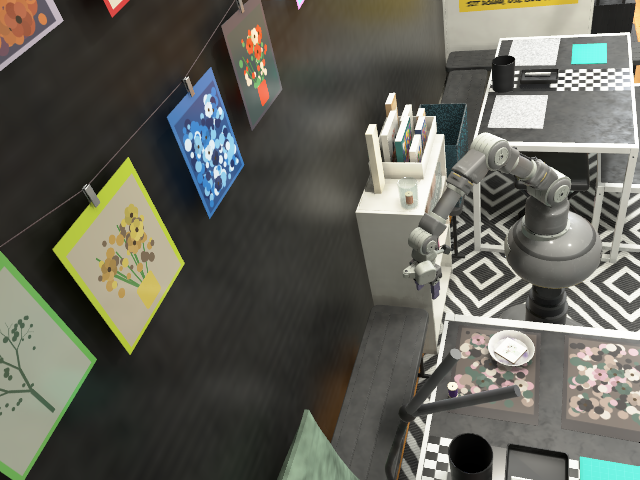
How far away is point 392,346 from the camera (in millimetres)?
2485

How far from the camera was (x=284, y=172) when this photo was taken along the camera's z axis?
177.2cm

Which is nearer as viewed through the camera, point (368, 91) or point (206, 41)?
point (206, 41)

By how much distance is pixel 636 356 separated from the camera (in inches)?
73.65

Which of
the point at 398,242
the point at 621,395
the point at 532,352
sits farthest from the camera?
the point at 398,242

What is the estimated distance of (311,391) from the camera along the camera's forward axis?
2.112 metres

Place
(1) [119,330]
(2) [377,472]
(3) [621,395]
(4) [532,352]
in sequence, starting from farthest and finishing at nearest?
(2) [377,472], (4) [532,352], (3) [621,395], (1) [119,330]

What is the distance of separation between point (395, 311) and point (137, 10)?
1.850 meters

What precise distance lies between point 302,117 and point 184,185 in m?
0.718

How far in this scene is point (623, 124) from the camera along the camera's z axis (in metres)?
2.799

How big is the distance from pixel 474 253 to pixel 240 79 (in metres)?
2.319

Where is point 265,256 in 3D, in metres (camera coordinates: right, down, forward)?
(-0.158, 0.048, 1.678)

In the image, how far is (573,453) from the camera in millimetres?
1683

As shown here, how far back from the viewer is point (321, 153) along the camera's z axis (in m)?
2.070

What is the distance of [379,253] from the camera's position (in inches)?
99.96

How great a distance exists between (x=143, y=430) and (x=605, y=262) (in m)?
2.765

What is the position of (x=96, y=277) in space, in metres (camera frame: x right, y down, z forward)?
(-0.378, 0.063, 0.975)

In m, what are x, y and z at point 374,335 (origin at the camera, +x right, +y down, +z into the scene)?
(0.241, 0.422, 2.547)

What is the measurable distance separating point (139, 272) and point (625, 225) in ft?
10.084

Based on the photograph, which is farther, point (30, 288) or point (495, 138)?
point (495, 138)

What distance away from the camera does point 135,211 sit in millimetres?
1061

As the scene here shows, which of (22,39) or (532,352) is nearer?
(22,39)

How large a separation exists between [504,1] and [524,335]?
298.2 centimetres
